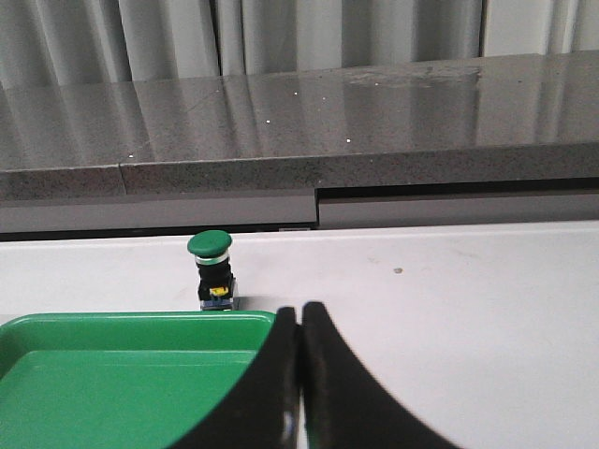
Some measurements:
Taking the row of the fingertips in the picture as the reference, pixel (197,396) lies below it.
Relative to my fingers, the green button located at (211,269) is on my left.
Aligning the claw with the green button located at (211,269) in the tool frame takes 0.077 m to the left and 0.112 m down.
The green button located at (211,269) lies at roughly 0.393 m from the camera.
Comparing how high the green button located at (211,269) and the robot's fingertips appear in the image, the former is higher.
